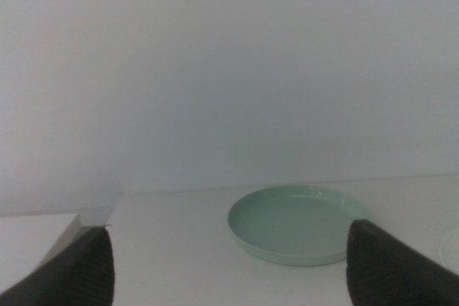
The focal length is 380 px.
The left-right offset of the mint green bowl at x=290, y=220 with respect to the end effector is 0.096 m right.
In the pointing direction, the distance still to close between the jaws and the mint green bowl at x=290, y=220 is 0.354 m.
